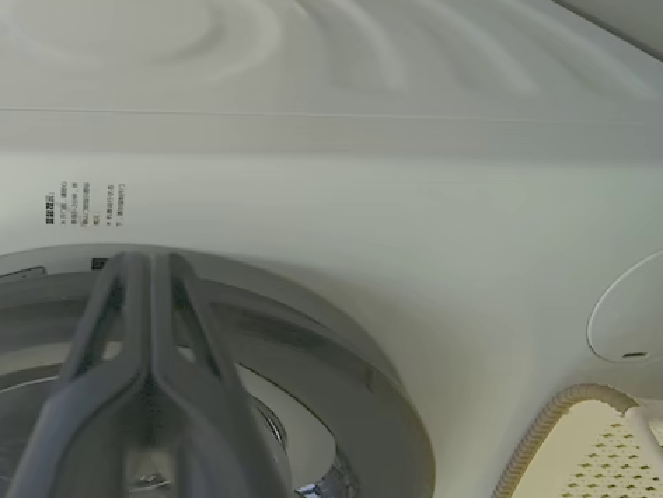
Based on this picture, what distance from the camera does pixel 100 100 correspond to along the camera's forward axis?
404mm

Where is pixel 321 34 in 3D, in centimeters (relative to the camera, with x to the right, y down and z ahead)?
(-0.5, -16.9, 54.8)

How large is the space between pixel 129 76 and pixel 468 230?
0.230m

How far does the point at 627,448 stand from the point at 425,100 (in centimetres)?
29.3

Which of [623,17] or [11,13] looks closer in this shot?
[11,13]

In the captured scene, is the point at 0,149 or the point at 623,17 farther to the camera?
the point at 623,17

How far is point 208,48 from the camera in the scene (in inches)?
19.32

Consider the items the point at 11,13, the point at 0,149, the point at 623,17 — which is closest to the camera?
the point at 0,149

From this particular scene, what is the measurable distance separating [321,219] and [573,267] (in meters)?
0.168

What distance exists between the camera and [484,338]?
508mm

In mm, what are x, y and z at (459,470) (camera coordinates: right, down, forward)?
(91, 166, 600)

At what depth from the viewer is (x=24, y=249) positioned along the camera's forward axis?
0.373 meters

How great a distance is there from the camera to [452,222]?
437 millimetres

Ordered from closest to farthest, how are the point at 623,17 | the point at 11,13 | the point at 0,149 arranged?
the point at 0,149 < the point at 11,13 < the point at 623,17

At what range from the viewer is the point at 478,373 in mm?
530

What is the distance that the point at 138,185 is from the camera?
0.367 metres

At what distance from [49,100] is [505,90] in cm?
30.8

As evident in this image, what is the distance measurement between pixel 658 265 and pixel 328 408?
22.3 cm

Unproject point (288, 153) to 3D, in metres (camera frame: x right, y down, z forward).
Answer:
(-0.023, -0.053, 0.391)

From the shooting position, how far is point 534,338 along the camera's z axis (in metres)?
0.519

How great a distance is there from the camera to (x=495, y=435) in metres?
0.581

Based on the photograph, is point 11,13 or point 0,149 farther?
point 11,13

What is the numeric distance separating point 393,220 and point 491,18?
11.61 inches
